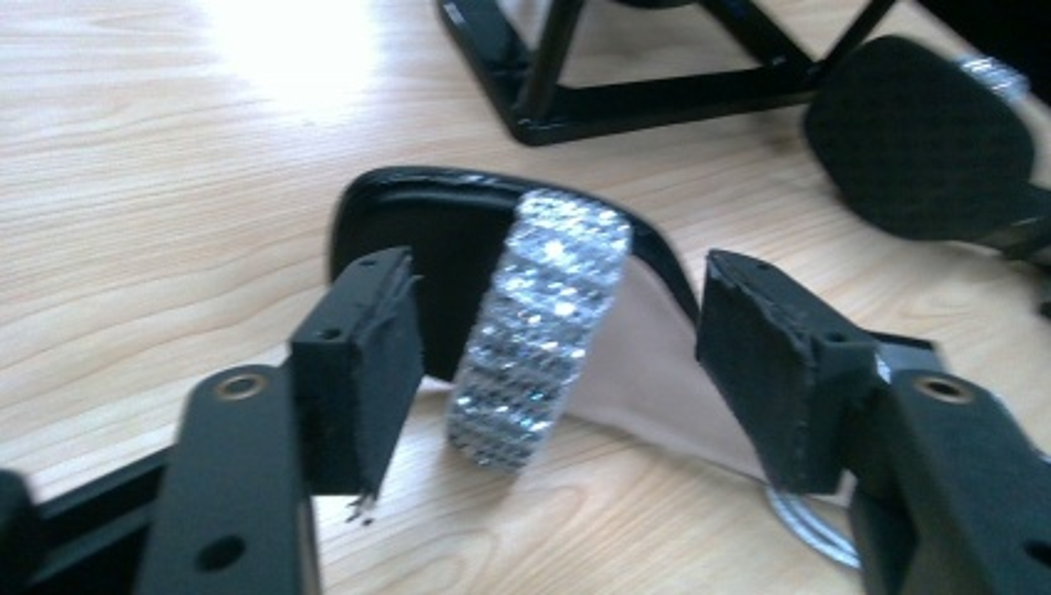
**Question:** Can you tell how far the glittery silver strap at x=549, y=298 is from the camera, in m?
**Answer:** 0.133 meters

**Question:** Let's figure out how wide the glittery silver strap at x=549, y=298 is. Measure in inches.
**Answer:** 1.1 inches

